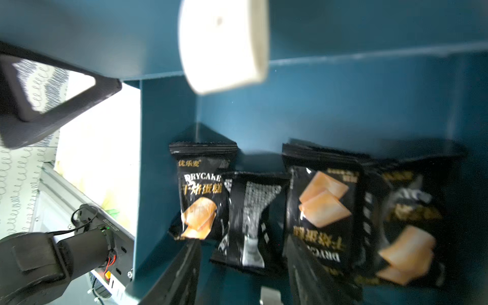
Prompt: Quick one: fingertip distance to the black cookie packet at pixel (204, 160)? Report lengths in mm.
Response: 65

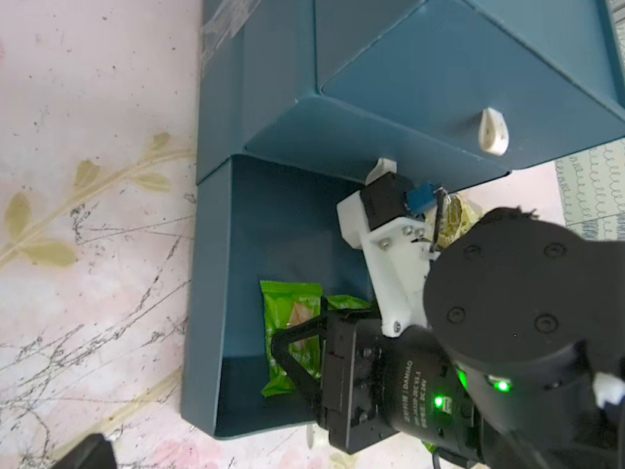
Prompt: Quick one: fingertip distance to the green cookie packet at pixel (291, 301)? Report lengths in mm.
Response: 230

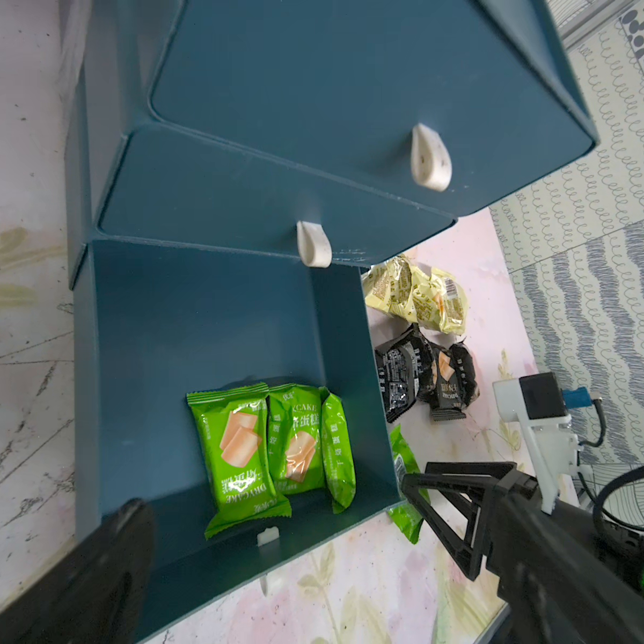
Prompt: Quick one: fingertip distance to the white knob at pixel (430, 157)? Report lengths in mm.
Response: 115

